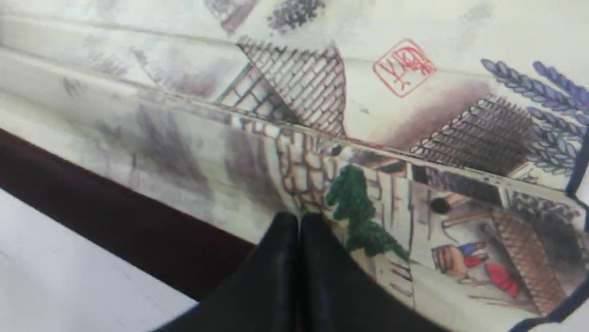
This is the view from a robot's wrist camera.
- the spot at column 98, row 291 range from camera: 0.155 m.
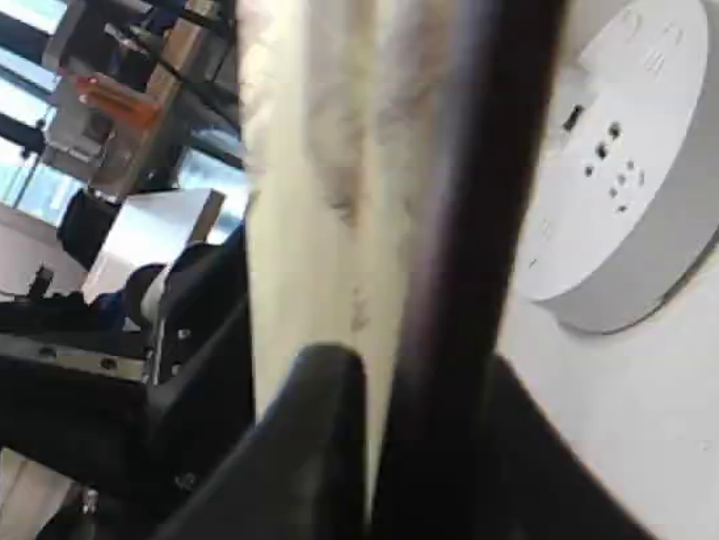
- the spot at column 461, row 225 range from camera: 0.101 m.
